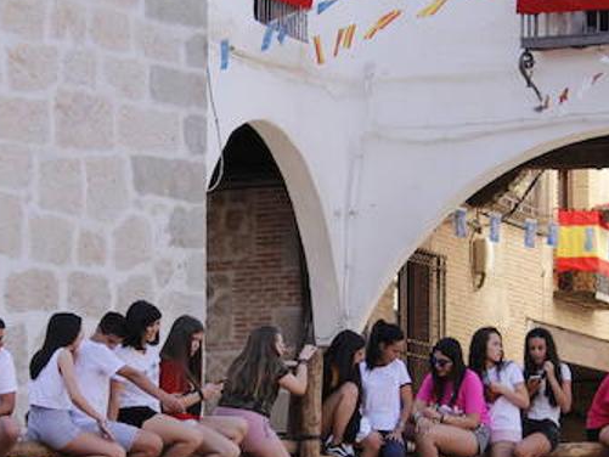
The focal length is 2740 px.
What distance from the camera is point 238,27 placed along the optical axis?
24.0m

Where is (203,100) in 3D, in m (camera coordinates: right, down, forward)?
(-0.71, -0.91, 19.35)

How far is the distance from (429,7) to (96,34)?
797 centimetres

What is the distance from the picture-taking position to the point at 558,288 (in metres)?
32.5

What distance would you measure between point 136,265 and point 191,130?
111 cm

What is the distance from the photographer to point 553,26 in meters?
25.4

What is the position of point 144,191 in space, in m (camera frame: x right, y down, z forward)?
(-1.09, -0.25, 18.68)

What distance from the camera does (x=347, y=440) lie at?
14.4m

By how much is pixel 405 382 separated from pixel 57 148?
14.2ft

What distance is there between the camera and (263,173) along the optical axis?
26778mm

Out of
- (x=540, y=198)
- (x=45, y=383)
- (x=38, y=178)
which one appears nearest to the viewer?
(x=45, y=383)

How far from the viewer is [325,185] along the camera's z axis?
25.7 metres

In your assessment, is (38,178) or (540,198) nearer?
(38,178)

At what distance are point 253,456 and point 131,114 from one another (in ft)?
17.2

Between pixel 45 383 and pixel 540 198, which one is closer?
pixel 45 383

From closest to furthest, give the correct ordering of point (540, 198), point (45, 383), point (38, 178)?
point (45, 383)
point (38, 178)
point (540, 198)

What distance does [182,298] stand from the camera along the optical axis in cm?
1901

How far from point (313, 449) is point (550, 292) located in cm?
1849

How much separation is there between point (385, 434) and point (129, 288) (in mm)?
4518

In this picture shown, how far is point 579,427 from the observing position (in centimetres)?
3281

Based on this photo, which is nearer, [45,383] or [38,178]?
[45,383]

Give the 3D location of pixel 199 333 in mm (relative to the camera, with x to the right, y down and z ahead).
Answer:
(-542, 545, 14202)

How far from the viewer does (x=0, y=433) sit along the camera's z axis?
12647 millimetres
